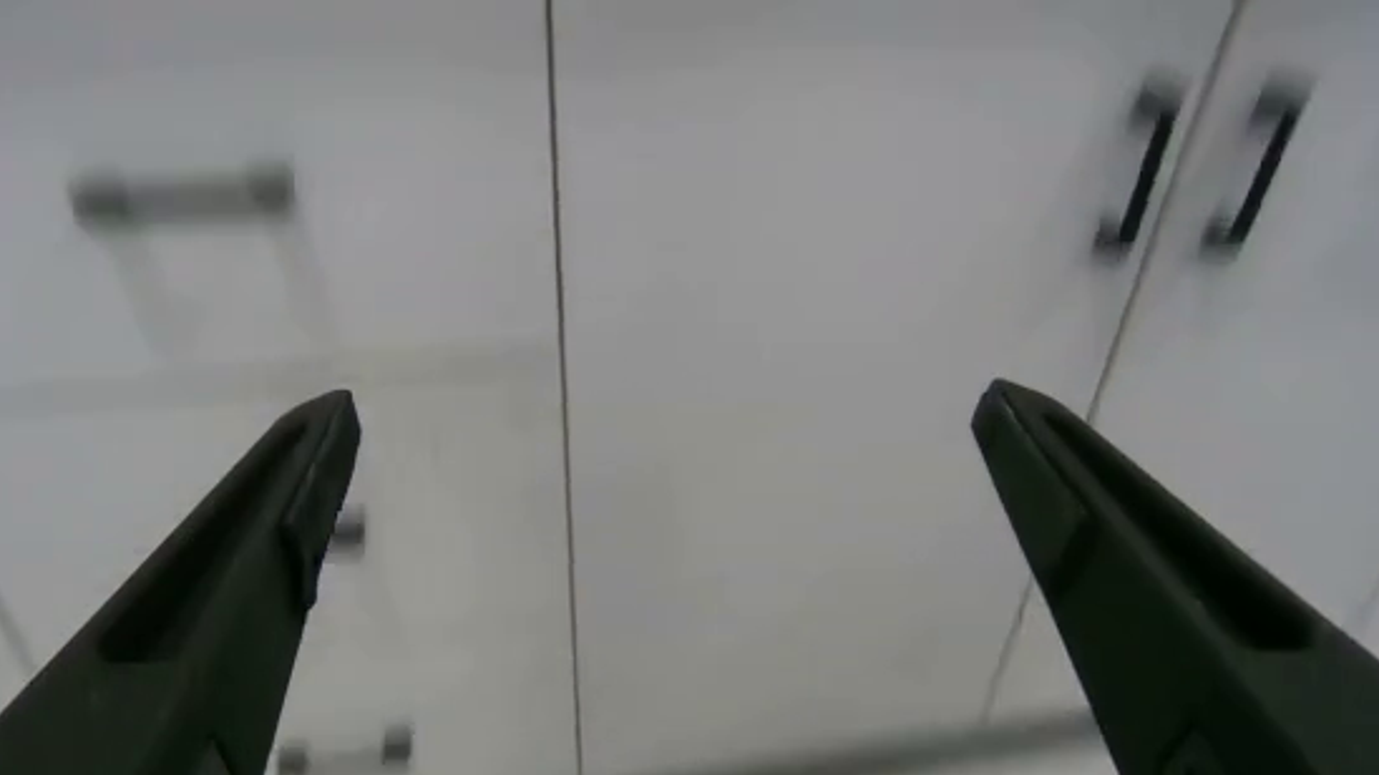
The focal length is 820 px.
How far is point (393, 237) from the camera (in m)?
0.445
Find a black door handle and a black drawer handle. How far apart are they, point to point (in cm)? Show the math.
Black door handle: pixel (1156, 109), depth ≈ 48.0 cm
Black drawer handle: pixel (117, 202), depth ≈ 41.4 cm
Gap in the image plane ≈ 57.7 cm
Depth gap = 48.0 - 41.4 = 6.6 cm
Distance = √(gap in the image plane² + depth gap²) = √(57.7² + 6.6²) = 58.1 cm
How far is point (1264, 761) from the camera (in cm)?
7.6
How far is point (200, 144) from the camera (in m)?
0.408
